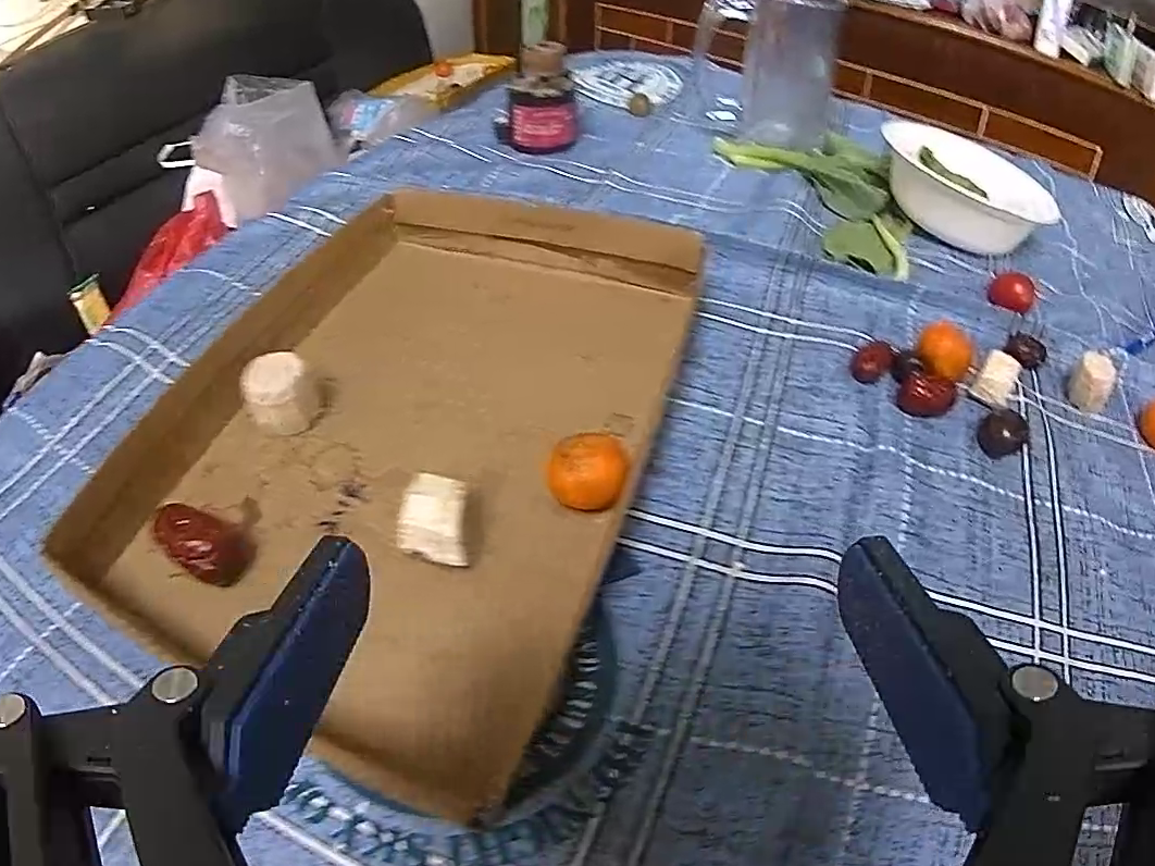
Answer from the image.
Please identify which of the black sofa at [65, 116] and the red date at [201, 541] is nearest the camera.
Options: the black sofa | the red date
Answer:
the red date
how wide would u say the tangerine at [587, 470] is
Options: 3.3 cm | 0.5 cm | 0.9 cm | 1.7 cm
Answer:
3.3 cm
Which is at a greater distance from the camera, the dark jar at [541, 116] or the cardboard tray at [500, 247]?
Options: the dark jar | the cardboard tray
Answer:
the dark jar
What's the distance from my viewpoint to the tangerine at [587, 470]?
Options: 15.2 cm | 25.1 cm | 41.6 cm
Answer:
25.1 cm
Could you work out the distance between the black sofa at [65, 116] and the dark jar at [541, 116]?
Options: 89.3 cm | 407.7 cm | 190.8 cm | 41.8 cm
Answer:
89.3 cm
